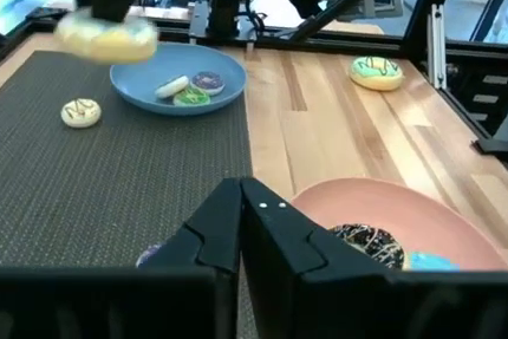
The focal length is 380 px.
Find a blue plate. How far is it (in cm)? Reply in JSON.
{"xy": [182, 59], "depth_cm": 65.1}
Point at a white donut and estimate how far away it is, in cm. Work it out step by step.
Location: (176, 84)
Edges: (156, 95), (188, 79)
Size in pixels = sqrt((188 - 156)^2 + (95 - 79)^2) = 36 px
True size: about 5.0 cm
Depth = focal length * true size / size in pixels = 380 * 5.0 / 36 = 52.8 cm
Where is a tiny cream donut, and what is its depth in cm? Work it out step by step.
Location: (82, 112)
Edges: (60, 113), (101, 113)
Size in pixels = 101 - 60 = 41 px
True size: about 5.0 cm
Depth = focal length * true size / size in pixels = 380 * 5.0 / 41 = 46.3 cm
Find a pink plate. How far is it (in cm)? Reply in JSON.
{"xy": [350, 201], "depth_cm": 39.3}
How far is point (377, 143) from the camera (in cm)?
50.8
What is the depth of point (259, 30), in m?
0.767
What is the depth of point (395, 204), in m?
0.390
